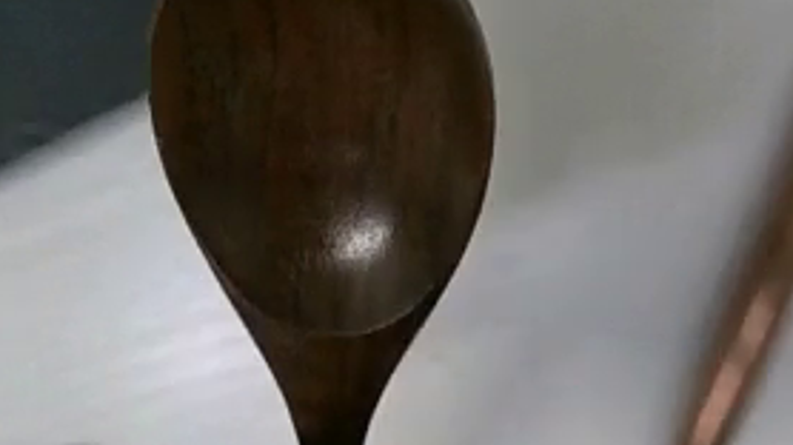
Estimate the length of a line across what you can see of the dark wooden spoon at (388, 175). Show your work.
True span ~ 3.0 cm
Edges: (206, 255), (492, 131)
Span in pixels = sqrt((492 - 206)**2 + (255 - 131)**2) = 312 px
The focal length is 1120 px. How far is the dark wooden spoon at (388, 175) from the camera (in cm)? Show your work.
Depth = focal length * true span / span in pixels = 1120 * 3.0 / 312 = 10.8 cm
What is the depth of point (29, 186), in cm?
16.6
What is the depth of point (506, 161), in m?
0.156
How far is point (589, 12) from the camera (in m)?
0.143
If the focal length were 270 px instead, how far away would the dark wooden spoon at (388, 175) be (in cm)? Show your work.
Depth = focal length * true span / span in pixels = 270 * 3.0 / 312 = 2.6 cm
